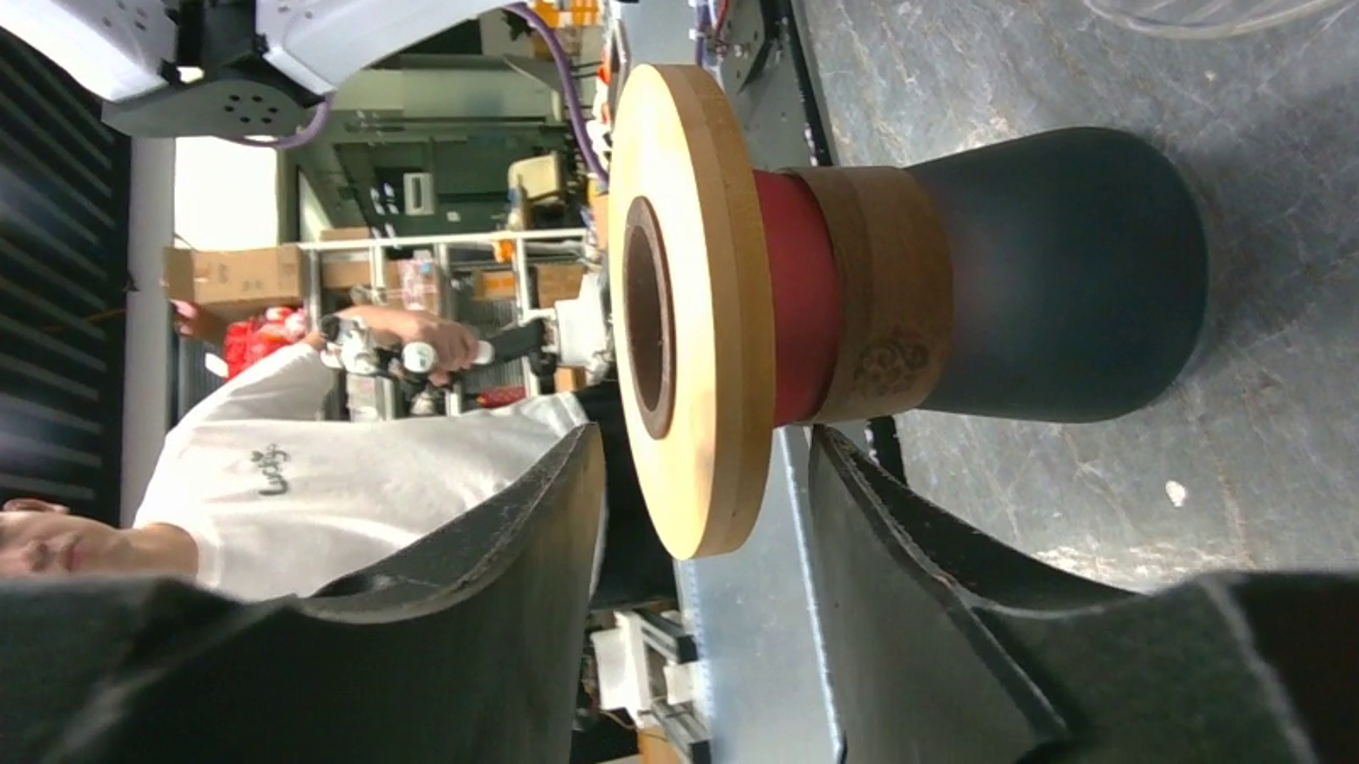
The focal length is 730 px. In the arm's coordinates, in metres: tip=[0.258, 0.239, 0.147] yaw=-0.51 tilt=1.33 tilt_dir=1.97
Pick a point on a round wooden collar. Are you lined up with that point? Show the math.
Round wooden collar: at (695, 341)
Going straight down, the gripper lands at: (705, 445)
Error right in the image ≈ 0.004 m
Error up in the image ≈ 0.023 m
Image right, in the arm's axes = (cos(yaw), sin(yaw)) = (cos(-0.51), sin(-0.51)) = (0.873, -0.488)
Image up, in the arm's axes = (-sin(yaw), cos(yaw)) = (0.488, 0.873)
Move = error right × image right + error up × image up = 0.004 × (0.873, -0.488) + 0.023 × (0.488, 0.873) = (0.015, 0.018) m
New position = tip + move = (0.258, 0.239) + (0.015, 0.018) = (0.273, 0.257) m
Length of the move = √(0.015² + 0.018²) = 0.023 m
Lined up (within 0.02 m)? 0.023 ≥ 0.02, so no
